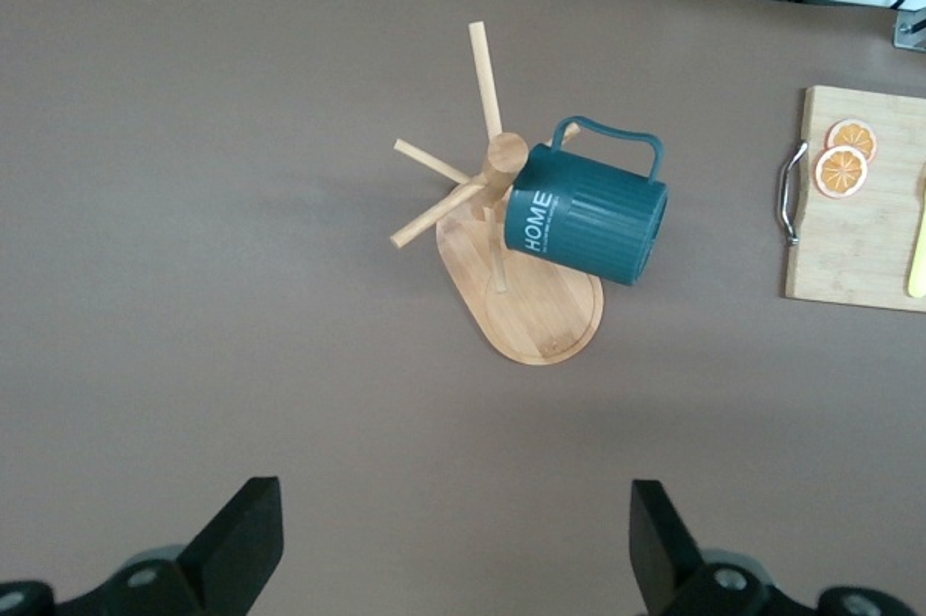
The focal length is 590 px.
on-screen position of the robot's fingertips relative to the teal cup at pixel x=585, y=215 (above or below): below
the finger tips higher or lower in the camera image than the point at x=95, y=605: higher
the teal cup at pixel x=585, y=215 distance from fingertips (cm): 25.6
